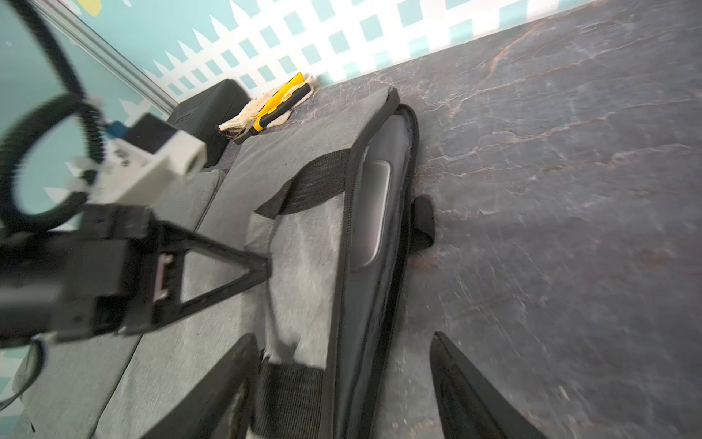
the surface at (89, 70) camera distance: 22 in
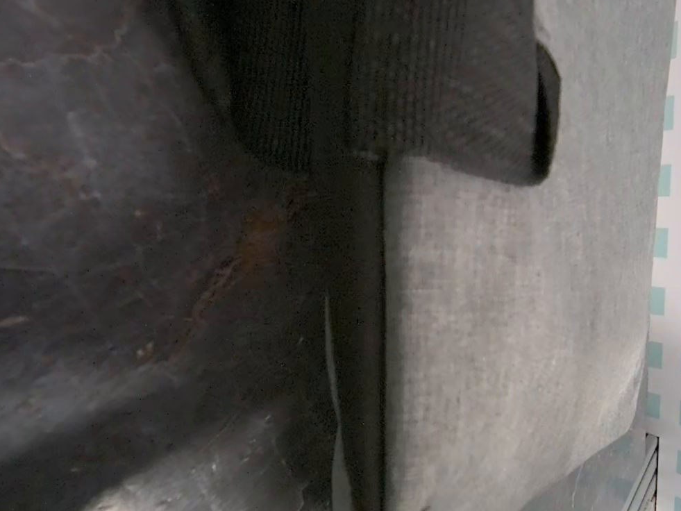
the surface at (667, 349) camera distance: 19 in
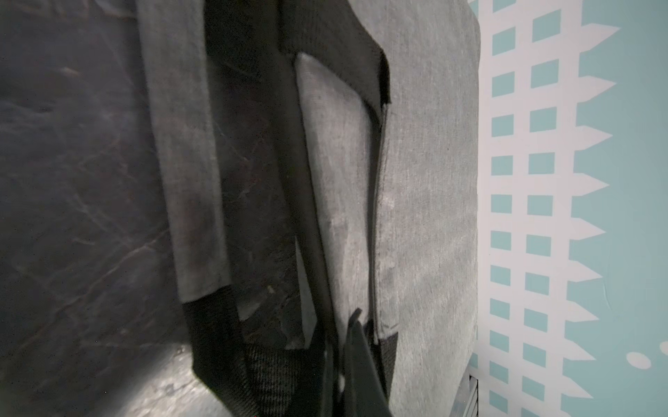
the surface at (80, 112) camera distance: 3 in
